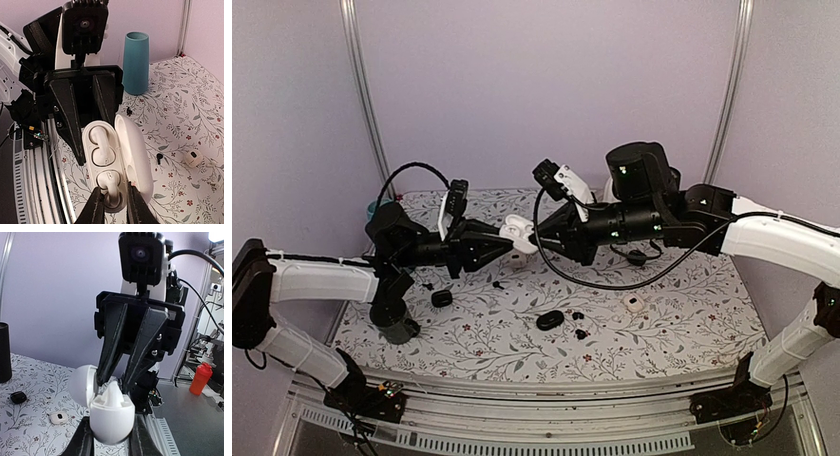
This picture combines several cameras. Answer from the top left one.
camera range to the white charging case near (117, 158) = 10 centimetres.
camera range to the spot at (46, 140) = 47 centimetres.
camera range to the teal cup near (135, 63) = 48 centimetres.
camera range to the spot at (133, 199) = 8 centimetres.
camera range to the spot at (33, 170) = 41 centimetres.
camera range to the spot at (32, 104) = 45 centimetres.
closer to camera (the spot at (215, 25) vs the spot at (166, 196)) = The spot at (166, 196).
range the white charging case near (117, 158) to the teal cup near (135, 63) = 42 centimetres.
